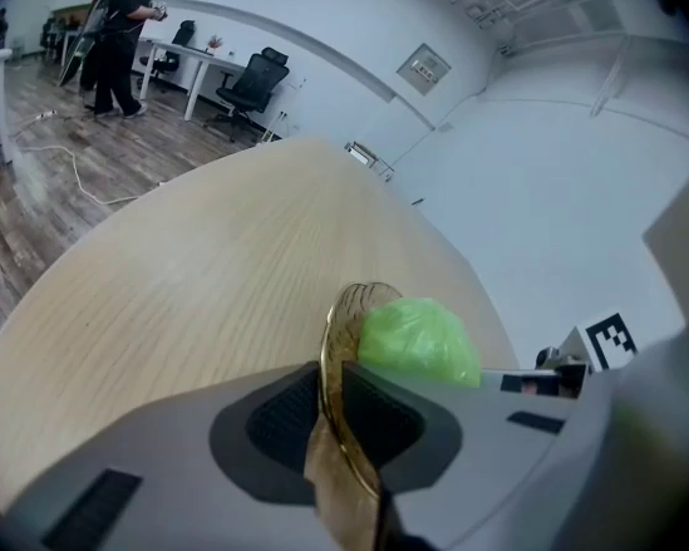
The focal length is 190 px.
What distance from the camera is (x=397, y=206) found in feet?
1.84

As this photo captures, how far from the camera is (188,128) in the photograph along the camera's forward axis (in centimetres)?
128.9

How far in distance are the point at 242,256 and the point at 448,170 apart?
2.00m

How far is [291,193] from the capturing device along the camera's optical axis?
21.5 centimetres

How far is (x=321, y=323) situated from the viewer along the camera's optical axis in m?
0.14

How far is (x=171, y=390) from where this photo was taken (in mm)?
58

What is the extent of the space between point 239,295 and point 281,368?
2.03 inches

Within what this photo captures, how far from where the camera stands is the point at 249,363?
90 millimetres

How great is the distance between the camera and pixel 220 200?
0.14 meters

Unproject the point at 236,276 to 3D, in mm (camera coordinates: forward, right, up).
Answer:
(113, -71, -1)

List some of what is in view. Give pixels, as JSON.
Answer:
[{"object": "vegetable", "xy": [418, 340]}, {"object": "person", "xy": [129, 21]}]

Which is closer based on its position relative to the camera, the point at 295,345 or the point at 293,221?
the point at 295,345

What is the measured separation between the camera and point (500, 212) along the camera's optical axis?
92.9 cm

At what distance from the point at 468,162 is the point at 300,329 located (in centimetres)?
191.4

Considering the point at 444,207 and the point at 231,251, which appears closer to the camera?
the point at 231,251

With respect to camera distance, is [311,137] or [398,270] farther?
[311,137]

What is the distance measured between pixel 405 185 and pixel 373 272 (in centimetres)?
223.6

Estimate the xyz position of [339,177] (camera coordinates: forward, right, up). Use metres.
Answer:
(0.374, -0.008, 0.208)
